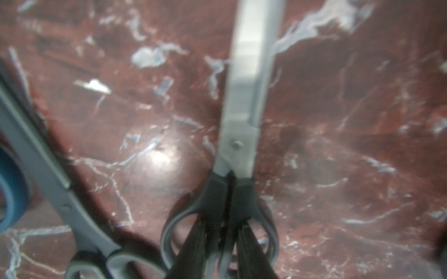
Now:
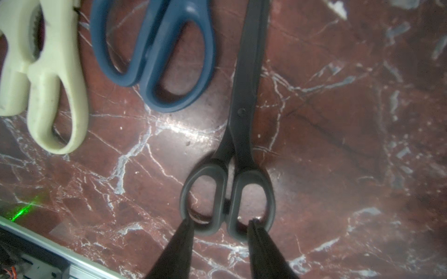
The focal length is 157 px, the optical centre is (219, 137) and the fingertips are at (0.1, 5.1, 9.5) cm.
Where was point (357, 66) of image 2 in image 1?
[153, 128]
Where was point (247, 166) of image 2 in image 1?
[112, 251]
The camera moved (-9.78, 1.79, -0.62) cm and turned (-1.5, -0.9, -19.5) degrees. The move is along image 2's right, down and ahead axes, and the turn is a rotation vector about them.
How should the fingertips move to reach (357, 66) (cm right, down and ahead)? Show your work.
Match in image 1: (153, 128)
Lens distortion: small
Corrected for the turn = (153, 128) rotated by (1.5, 0.9, 19.5) degrees = (163, 103)
Disparity in x = 163 − 357 = -194 px
Pixels from centre = 163 − 219 = -56 px
Depth = (focal length × move right − pixels from centre × move ahead) / disparity = (157 × (-9.78) − (-56) × (-0.62)) / (-194) = (-1535.46 − 34.72) / (-194) = -1570.18 / (-194) = 8.1 cm
Right of the camera ≈ 7.1 cm
Down from the camera ≈ -3.4 cm
Offset = (right, down, depth) − fingertips = (7.1, -3.4, 8.1) − (0.1, 5.1, 9.5) = (7.0, -8.5, -1.4) cm
Between the fingers? no
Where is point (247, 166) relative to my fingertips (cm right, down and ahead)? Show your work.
Match in image 1: (112, 251)
Lens distortion: small
Corrected for the turn = (112, 251) rotated by (1.5, 0.9, 19.5) degrees = (87, 203)
Disparity in x = 87 − 247 = -160 px
Pixels from centre = 87 − 219 = -132 px
Depth = (focal length × move right − pixels from centre × move ahead) / disparity = (157 × (-9.78) − (-132) × (-0.62)) / (-160) = (-1535.46 − 81.84) / (-160) = -1617.3 / (-160) = 10.1 cm
Right of the camera ≈ 1.8 cm
Down from the camera ≈ 1.7 cm
Offset = (right, down, depth) − fingertips = (1.8, 1.7, 10.1) − (0.1, 5.1, 9.5) = (1.7, -3.4, 0.6) cm
Between the fingers? no
